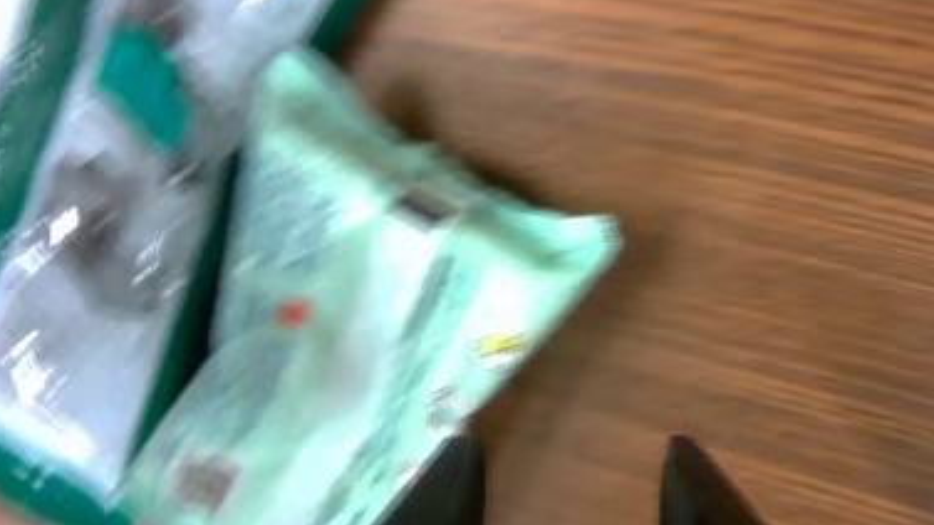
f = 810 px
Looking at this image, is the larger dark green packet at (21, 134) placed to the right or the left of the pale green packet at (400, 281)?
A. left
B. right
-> A
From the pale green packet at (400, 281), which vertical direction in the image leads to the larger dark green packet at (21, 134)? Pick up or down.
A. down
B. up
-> B
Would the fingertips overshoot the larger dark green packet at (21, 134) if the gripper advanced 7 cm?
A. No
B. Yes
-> A
